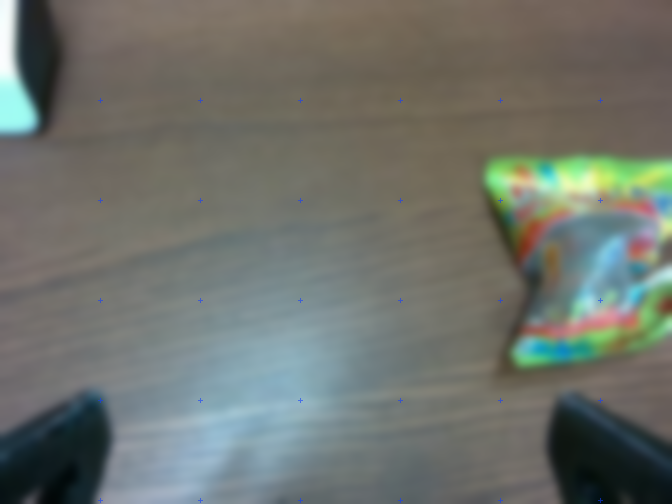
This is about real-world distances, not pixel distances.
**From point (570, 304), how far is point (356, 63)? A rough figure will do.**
10 inches

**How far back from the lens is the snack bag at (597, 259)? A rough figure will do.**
11 inches

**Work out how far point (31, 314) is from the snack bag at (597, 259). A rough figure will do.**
14 inches

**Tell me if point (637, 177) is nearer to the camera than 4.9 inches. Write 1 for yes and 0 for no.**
0

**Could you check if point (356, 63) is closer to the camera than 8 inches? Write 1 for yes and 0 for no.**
0

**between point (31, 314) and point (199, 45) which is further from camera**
point (199, 45)

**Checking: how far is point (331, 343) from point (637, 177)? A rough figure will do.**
9 inches

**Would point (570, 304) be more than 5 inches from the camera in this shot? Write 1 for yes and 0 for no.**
1

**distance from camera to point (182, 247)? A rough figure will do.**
12 inches

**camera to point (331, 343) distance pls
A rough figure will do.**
12 inches

